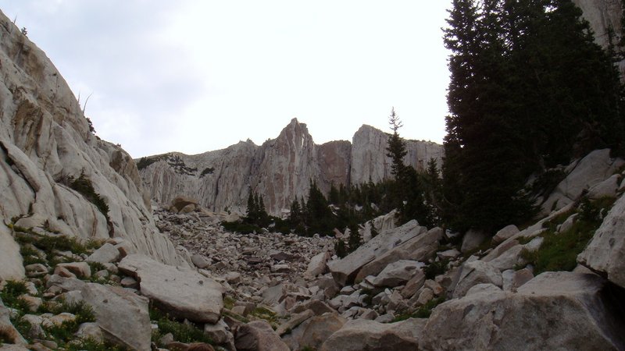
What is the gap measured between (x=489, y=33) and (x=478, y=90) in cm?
495

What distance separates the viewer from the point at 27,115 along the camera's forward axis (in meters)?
23.3

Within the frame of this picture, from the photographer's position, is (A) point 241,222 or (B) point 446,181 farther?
(A) point 241,222

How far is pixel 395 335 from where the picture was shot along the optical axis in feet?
42.6

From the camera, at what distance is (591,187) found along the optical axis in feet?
66.9

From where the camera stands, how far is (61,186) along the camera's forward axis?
2197 centimetres

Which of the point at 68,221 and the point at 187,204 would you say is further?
the point at 187,204

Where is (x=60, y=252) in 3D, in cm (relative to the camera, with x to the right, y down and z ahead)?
(-773, 236, 1437)

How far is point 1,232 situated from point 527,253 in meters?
15.9

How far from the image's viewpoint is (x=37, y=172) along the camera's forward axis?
1916cm

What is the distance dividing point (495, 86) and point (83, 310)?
2395 cm

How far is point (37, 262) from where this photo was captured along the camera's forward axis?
12.7 metres

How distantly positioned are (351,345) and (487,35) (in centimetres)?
2359

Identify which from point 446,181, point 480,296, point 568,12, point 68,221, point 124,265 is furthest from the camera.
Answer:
point 568,12

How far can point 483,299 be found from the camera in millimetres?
11008

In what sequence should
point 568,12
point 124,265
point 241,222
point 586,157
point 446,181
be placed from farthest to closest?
point 241,222 → point 568,12 → point 446,181 → point 586,157 → point 124,265

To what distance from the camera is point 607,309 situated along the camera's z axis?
9484mm

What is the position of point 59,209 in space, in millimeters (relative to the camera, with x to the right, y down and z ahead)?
(-10350, 1392, 19172)

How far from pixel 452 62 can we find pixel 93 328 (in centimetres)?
2586

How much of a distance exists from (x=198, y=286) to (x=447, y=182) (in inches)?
815

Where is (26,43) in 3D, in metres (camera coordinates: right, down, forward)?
(-18.79, -8.72, 30.81)

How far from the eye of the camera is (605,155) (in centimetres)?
2317

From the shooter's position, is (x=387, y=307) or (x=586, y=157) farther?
(x=586, y=157)
